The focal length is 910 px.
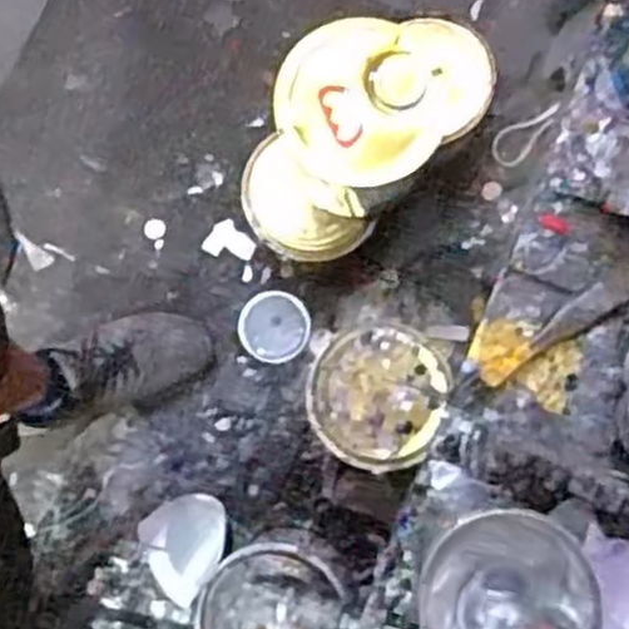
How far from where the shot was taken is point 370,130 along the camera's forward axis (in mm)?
859

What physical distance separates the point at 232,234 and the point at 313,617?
516 millimetres

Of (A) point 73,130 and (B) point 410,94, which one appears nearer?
(B) point 410,94

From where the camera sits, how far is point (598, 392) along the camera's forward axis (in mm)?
660

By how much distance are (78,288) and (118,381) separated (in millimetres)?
175

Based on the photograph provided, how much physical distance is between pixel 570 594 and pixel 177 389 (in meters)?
0.774

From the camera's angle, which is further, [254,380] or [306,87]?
[254,380]

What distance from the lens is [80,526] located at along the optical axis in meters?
1.235

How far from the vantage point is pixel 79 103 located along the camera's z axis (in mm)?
1315

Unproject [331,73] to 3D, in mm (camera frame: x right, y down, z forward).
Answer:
(16, -232, 854)

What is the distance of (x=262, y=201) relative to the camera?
1046mm

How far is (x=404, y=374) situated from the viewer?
104.9 centimetres

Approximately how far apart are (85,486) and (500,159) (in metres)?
0.717

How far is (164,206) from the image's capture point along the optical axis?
1.267 m

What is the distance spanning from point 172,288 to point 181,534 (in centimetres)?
34.0

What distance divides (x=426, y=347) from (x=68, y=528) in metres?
0.544

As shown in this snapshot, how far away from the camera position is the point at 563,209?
69.3 centimetres

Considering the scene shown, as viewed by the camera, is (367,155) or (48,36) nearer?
(367,155)

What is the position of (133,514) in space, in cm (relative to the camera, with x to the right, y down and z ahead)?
(-24.2, 26.1, 124.2)

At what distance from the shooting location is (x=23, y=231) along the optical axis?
1.262m

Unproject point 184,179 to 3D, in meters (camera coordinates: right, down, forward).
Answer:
(-0.185, -0.192, 1.275)
